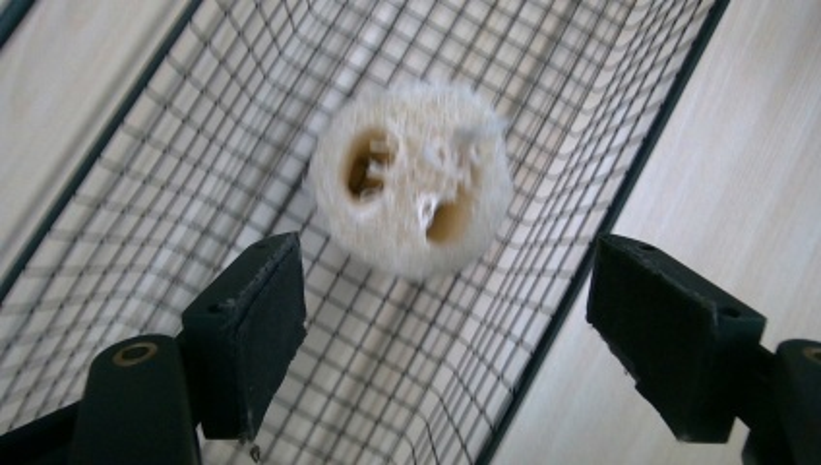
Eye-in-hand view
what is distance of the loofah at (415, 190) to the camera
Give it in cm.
12.6cm
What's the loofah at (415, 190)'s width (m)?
0.057m
